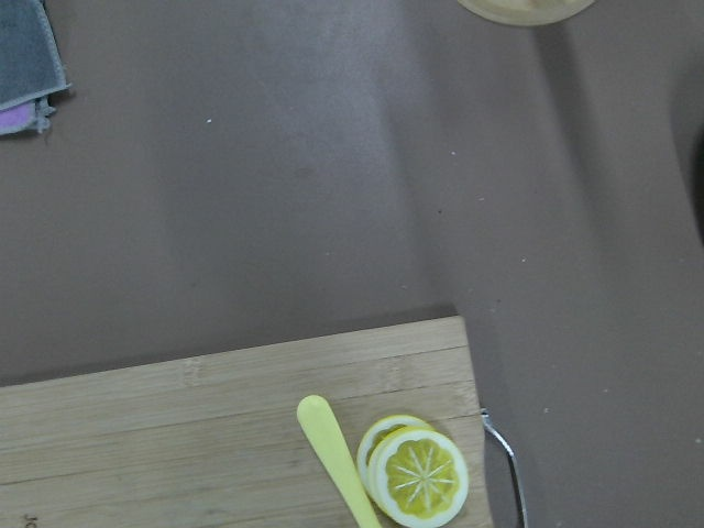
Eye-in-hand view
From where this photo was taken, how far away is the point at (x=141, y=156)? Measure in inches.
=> 14.9
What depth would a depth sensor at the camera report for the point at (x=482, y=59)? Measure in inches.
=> 14.9
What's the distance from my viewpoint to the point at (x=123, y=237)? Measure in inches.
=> 14.7
